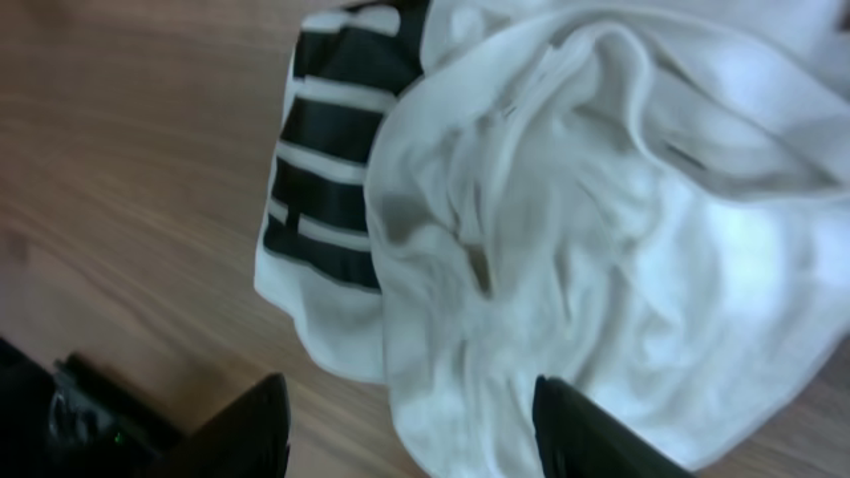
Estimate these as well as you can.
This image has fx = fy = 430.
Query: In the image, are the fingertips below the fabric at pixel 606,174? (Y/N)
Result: Y
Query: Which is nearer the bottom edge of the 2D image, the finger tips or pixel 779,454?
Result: pixel 779,454
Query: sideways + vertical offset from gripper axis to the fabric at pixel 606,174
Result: right by 6.0 cm / up by 3.2 cm
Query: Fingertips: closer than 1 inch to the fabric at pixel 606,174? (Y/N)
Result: N
